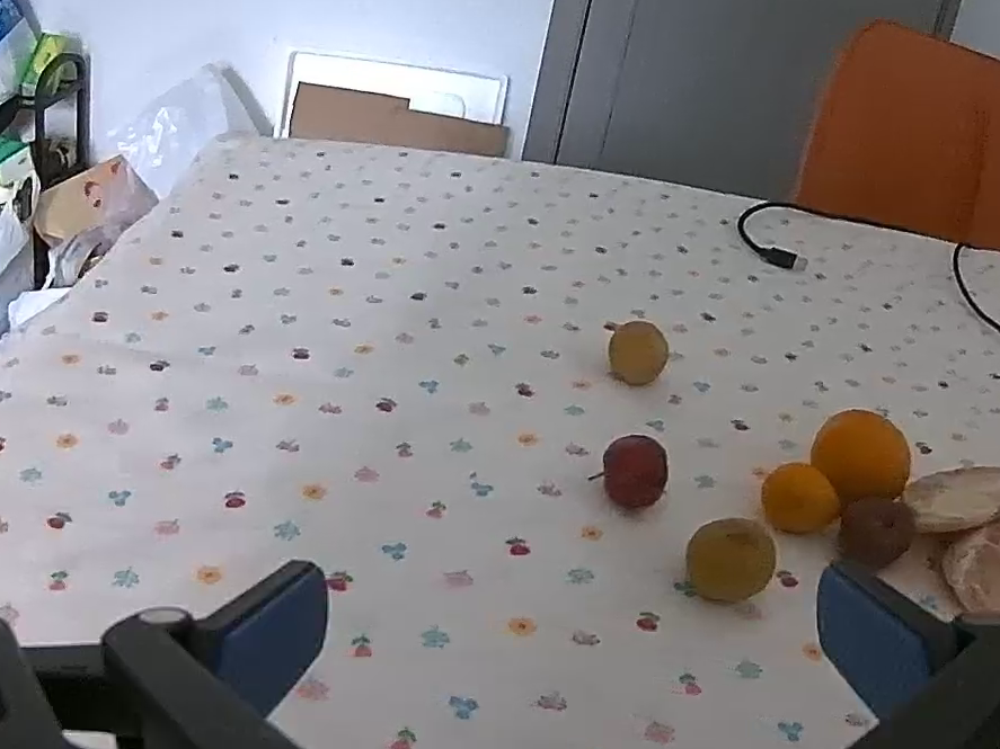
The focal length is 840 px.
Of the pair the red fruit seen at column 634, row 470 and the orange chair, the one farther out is the orange chair.
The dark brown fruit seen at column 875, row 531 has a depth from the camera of 26 centimetres.
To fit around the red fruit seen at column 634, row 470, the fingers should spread 2 centimetres.
